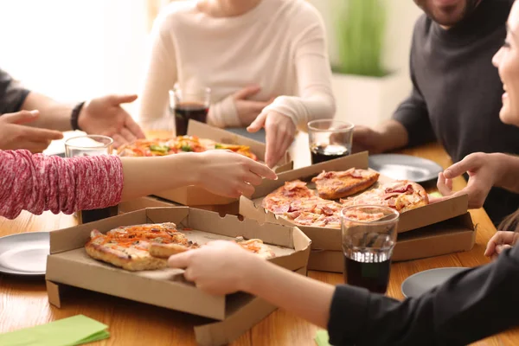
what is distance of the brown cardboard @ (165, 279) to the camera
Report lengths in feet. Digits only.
4.8
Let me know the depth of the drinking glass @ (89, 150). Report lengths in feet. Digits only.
6.0
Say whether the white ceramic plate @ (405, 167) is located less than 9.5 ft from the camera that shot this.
Yes.
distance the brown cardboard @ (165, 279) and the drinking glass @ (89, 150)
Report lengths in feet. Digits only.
1.5
